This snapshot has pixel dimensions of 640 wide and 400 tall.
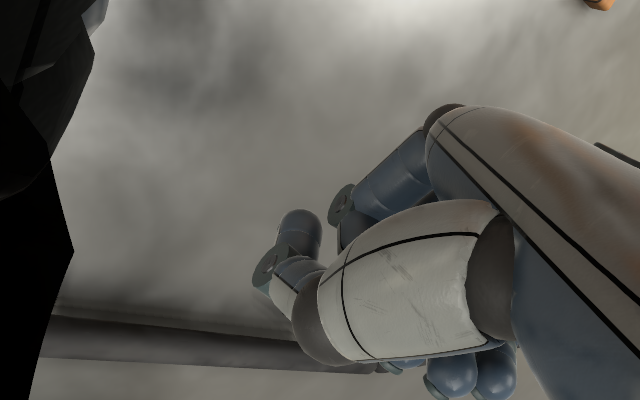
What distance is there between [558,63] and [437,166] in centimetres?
23.4

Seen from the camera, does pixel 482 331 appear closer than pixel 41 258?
No

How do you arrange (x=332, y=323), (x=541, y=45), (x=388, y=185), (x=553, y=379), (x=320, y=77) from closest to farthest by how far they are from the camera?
(x=553, y=379)
(x=332, y=323)
(x=388, y=185)
(x=320, y=77)
(x=541, y=45)

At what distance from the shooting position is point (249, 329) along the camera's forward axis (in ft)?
0.882

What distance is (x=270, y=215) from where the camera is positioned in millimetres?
235

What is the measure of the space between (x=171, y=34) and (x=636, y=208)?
0.509ft

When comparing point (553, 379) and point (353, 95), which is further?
point (353, 95)

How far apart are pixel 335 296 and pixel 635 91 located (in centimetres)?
36.7

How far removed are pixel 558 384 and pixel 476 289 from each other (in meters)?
0.020

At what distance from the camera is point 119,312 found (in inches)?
8.56

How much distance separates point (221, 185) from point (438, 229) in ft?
0.472

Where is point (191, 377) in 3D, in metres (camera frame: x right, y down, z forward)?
(-0.072, 0.100, 0.264)

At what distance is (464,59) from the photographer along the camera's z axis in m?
0.250

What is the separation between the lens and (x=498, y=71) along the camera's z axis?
26.9 centimetres

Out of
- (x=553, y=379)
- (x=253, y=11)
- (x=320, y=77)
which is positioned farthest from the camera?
(x=320, y=77)

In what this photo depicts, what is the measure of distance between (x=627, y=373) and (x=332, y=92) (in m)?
0.180

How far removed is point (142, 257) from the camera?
0.209 metres

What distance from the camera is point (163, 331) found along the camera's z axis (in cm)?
21.5

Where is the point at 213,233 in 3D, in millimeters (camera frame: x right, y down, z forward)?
(-50, 16, 223)

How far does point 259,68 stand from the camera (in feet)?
0.634

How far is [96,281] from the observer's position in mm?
203

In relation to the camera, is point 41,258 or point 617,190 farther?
point 617,190

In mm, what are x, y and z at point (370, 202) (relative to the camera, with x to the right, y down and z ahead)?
(16, 1, 145)
